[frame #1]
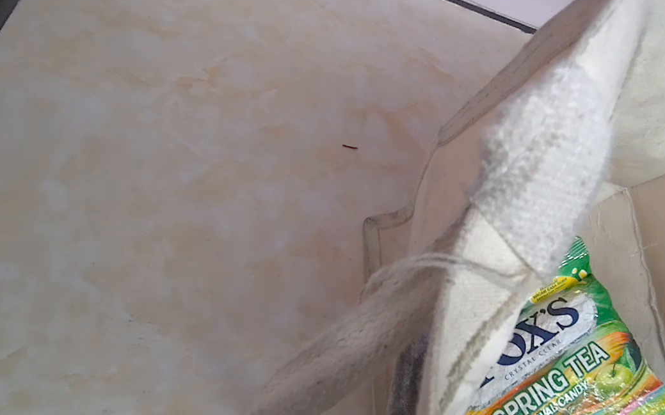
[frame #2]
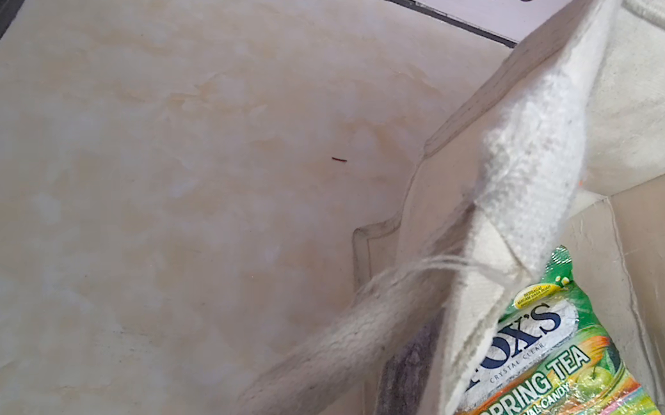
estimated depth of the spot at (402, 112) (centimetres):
45.1
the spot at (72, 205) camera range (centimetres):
34.9
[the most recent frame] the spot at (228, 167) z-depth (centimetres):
38.6
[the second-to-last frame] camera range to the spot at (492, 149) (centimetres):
7.4
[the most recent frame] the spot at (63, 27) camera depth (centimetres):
42.3
